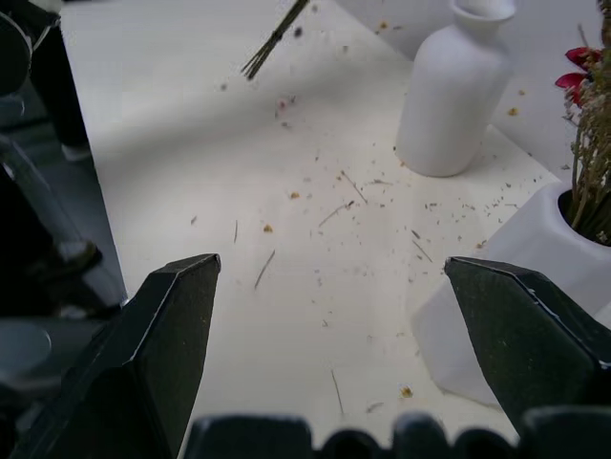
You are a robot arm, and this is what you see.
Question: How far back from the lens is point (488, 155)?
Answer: 38.1 cm.

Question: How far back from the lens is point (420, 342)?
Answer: 25.0 cm.

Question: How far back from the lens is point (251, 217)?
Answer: 32.6 cm.

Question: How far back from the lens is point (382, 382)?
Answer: 24.2 cm.

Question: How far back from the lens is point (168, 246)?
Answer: 30.6 cm.

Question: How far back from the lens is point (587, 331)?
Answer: 6.4 cm.

